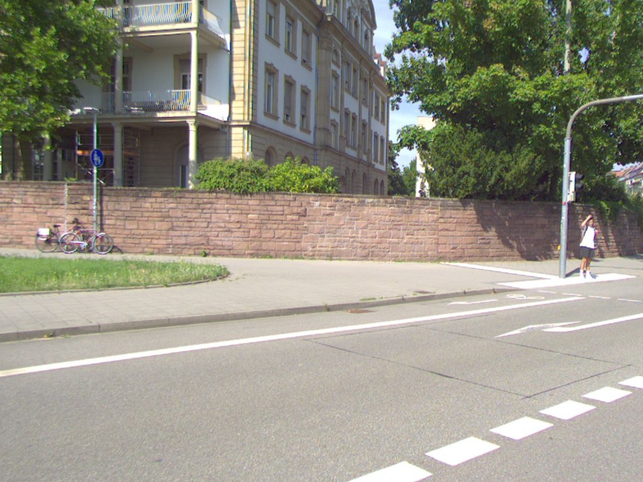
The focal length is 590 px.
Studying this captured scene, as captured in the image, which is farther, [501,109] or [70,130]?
[70,130]

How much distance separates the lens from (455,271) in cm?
1784

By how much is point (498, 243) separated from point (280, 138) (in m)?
17.9

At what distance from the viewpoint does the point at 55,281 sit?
36.2 feet

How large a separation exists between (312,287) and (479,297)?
3.68m

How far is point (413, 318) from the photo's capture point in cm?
974

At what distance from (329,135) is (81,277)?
32.3 metres

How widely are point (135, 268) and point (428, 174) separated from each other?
447 inches

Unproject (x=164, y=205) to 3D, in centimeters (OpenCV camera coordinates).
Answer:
(-526, -116, 2009)

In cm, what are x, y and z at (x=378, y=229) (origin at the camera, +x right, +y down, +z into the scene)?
(207, -39, 2083)

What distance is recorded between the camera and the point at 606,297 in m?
12.7

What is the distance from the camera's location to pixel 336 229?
20508mm

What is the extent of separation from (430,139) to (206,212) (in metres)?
9.04

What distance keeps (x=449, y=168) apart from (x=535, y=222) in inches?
189

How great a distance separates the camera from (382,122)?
211ft

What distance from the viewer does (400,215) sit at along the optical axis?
21.0 m

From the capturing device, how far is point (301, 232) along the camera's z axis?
800 inches

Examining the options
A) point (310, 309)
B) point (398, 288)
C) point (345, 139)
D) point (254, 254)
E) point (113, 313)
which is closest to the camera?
point (113, 313)

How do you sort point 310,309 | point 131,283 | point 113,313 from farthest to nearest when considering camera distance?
point 131,283 → point 310,309 → point 113,313

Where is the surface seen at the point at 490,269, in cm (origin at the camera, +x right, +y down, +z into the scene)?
(555, 90, 1889)

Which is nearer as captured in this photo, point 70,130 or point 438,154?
point 438,154

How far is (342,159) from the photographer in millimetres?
46474

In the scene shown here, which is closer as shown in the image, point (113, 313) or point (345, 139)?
point (113, 313)
